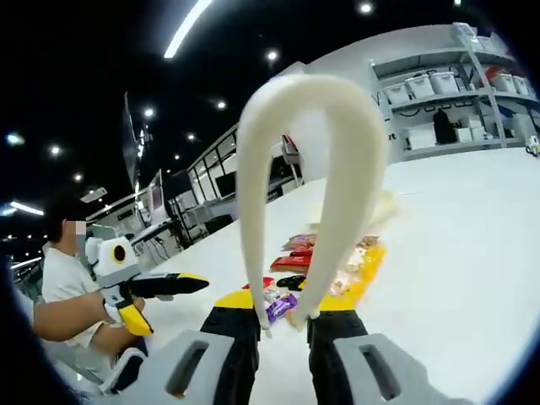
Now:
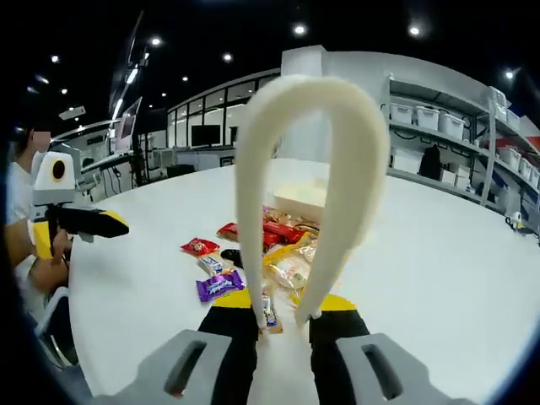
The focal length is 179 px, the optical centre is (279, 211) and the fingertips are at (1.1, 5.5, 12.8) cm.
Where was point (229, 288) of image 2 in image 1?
[288, 307]
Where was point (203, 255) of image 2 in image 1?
[263, 289]
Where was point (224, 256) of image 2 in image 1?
[279, 285]
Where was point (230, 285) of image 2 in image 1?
[289, 305]
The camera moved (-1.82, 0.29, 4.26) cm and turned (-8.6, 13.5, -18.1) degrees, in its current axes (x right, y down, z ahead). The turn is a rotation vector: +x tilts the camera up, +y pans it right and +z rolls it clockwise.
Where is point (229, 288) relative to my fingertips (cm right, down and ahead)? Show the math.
Match in image 1: (288, 307)
Lens distortion: too large to triangulate
Depth ≈ 14.6 cm
Right of the camera ≈ -4.5 cm
Down from the camera ≈ 7.0 cm
From the fingertips = (right, down, depth) − fingertips = (-4.5, 7.0, 14.6) − (1.1, 5.5, 12.8) = (-5.6, 1.5, 1.8) cm
Would closing now pinch that exact spot? no
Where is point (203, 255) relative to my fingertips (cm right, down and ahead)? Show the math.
Match in image 1: (263, 289)
Lens distortion: small
Without the rotation = (263, 289) rotated by (8.6, -13.5, 18.1) degrees = (201, 248)
Disparity in y = 248 − 255 = -7 px, too small to triangulate
Depth ≈ 18.8 cm
Right of the camera ≈ -8.7 cm
Down from the camera ≈ 5.1 cm
From the fingertips = (right, down, depth) − fingertips = (-8.7, 5.1, 18.8) − (1.1, 5.5, 12.8) = (-9.8, -0.4, 6.0) cm
Would closing now pinch that exact spot? no
